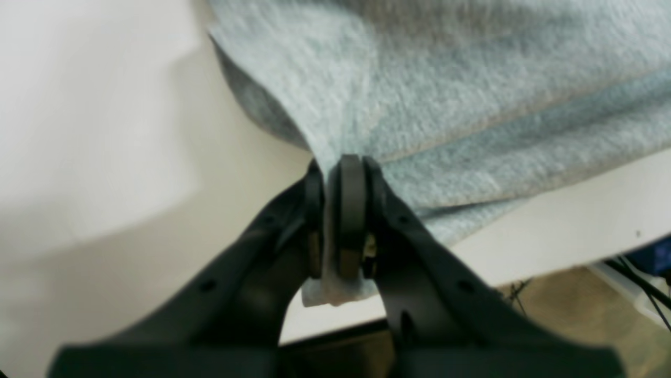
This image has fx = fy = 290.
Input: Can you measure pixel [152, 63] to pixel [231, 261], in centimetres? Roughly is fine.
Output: 12
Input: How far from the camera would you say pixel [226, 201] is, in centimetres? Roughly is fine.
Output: 15
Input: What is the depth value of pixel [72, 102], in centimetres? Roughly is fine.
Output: 14
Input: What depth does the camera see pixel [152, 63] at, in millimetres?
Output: 134
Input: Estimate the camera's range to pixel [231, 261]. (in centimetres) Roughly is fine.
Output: 7
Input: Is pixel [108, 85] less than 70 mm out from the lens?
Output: no
